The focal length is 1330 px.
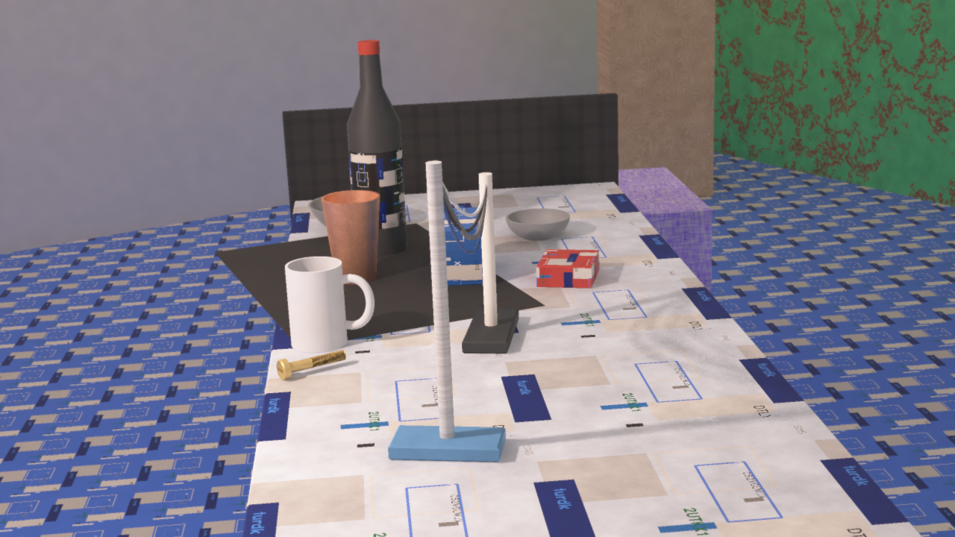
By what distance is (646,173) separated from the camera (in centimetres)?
323.2

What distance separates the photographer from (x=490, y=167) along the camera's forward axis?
228.9cm

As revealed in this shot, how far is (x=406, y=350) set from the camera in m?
1.528

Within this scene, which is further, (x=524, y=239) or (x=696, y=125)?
(x=696, y=125)

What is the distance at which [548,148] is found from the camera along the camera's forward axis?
2289mm

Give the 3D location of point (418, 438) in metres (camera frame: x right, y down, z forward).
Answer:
(-0.055, 0.160, 1.254)

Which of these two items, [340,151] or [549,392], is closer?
[549,392]

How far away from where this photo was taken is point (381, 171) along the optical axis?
1.874 meters

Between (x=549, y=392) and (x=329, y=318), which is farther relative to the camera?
(x=329, y=318)

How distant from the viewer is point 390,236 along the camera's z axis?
190.4 centimetres

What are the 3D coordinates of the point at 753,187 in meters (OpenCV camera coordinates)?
(1.043, -0.305, 5.030)

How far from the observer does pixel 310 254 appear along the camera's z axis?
6.331 feet

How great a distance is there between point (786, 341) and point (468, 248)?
187.7 cm

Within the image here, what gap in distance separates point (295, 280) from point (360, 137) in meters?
0.402

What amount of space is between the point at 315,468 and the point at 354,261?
0.567 meters

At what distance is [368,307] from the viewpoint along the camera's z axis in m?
1.536

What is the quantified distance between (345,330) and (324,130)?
0.762 m
